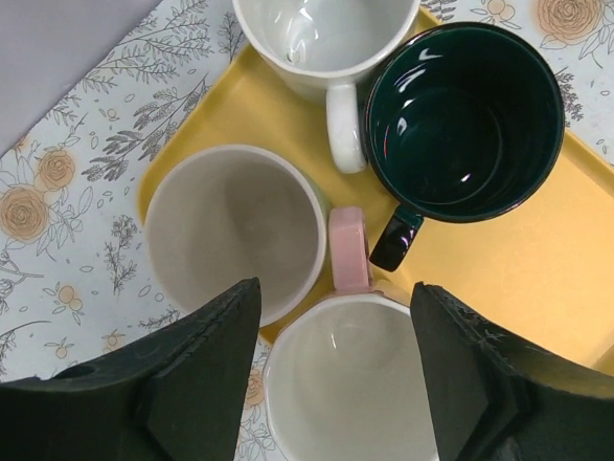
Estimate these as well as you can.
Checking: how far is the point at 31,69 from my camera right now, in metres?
0.290 metres
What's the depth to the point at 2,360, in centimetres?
34.0 centimetres
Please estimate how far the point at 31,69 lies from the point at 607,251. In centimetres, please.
37.2 centimetres
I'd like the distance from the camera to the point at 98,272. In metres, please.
0.324 metres
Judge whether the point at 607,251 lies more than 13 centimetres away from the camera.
Yep
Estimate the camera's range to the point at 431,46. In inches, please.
8.1 inches
